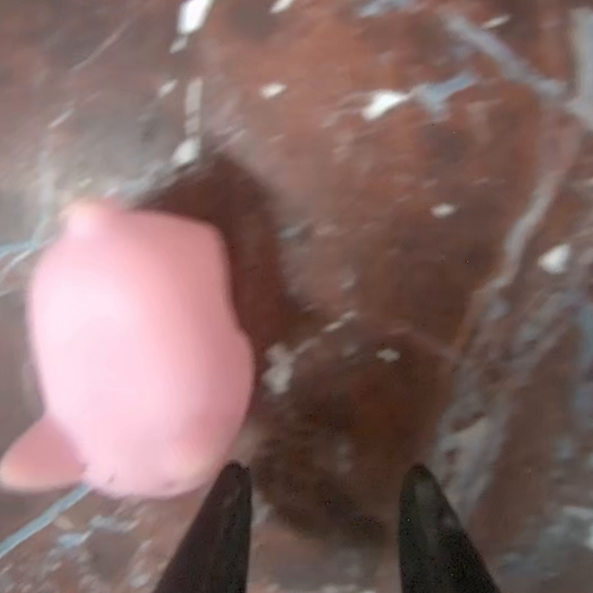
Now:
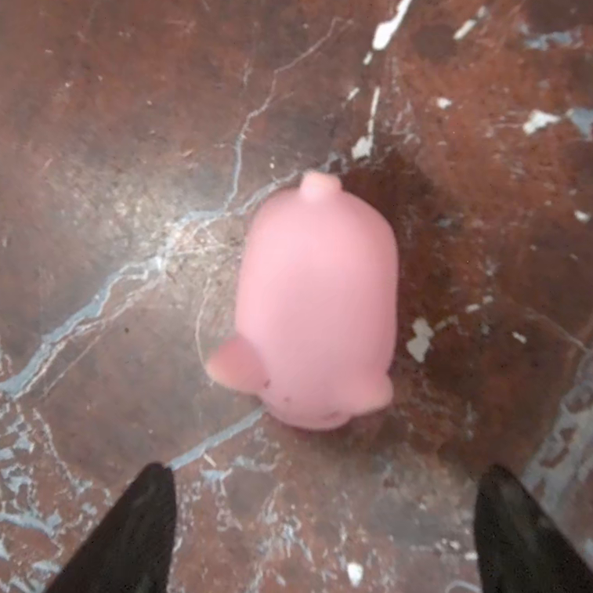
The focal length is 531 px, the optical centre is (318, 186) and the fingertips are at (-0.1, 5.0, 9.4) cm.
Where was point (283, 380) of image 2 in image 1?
[103, 458]
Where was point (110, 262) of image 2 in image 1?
out of view
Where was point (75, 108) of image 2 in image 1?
out of view
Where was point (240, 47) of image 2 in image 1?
[28, 43]
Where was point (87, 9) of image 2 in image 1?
out of view
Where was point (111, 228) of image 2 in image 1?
out of view
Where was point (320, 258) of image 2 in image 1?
[119, 310]
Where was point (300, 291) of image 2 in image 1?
[104, 353]
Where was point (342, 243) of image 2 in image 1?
[144, 287]
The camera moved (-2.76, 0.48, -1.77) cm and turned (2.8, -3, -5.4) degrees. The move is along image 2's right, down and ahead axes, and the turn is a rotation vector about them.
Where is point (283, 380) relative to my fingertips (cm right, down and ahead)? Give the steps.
Same point in image 1: (103, 458)
Lens distortion: small
With the camera's turn undone = (103, 458) rotated by (-2.8, 3, 5.4) degrees = (104, 465)
Shift in x = 104 - 283 = -179 px
Pixels from centre = 104 - 318 = -214 px
Depth = (focal length * move right - pixels from centre * move ahead) / shift = (531 * (-2.76) - (-214) * (-1.77)) / (-179) = (-1465.56 - 378.78) / (-179) = -1844.34 / (-179) = 10.3 cm
Right of the camera ≈ -0.7 cm
Down from the camera ≈ 3.5 cm
Offset = (right, down, depth) - fingertips = (-0.7, 3.5, 10.3) - (-0.1, 5.0, 9.4) = (-0.6, -1.5, 0.9) cm
Would closing now pinch that exact spot? maybe
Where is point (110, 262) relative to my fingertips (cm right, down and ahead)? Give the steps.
Same point in image 1: out of view, so can't triangulate
Estimated depth ≈ 12.9 cm
Right of the camera ≈ -5.1 cm
Down from the camera ≈ 1.7 cm
Offset = (right, down, depth) - fingertips = (-5.1, 1.7, 12.9) - (-0.1, 5.0, 9.4) = (-5.0, -3.3, 3.5) cm
Would closing now pinch that exact spot? no
